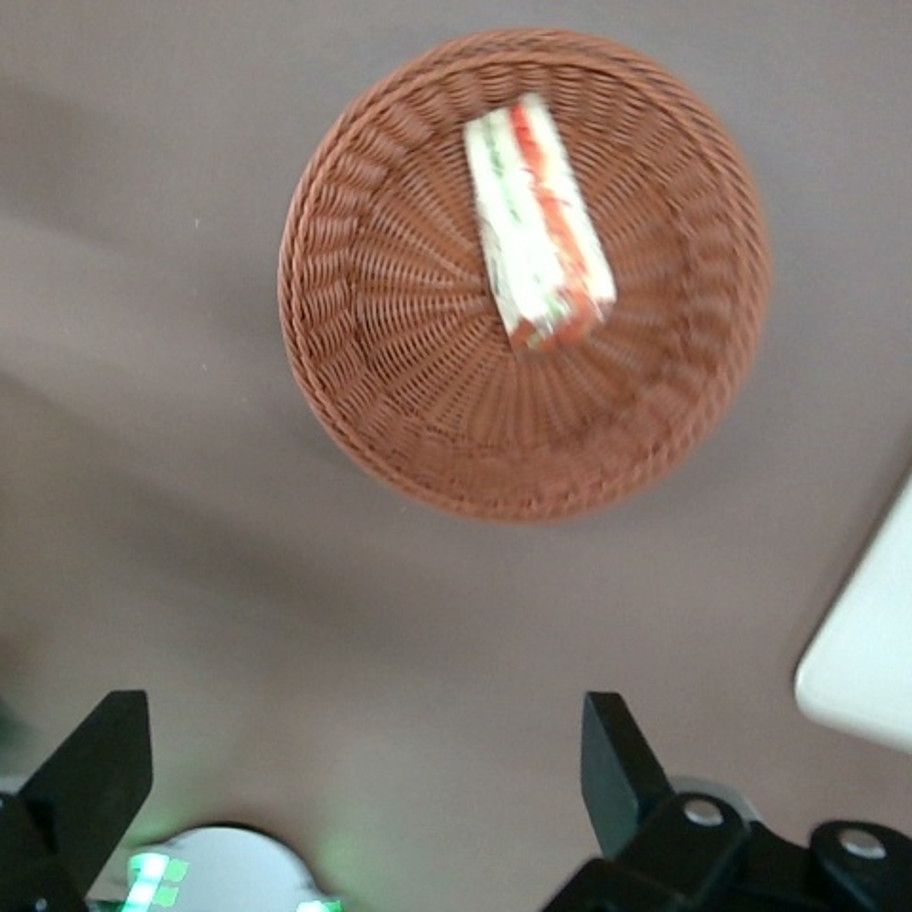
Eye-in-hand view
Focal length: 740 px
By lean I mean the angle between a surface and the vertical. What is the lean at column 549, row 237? 49 deg
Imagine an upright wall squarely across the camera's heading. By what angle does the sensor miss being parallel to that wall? 71 deg
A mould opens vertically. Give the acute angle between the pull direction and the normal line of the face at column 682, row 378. 56 deg
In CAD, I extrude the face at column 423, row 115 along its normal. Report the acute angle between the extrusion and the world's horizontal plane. 33 deg
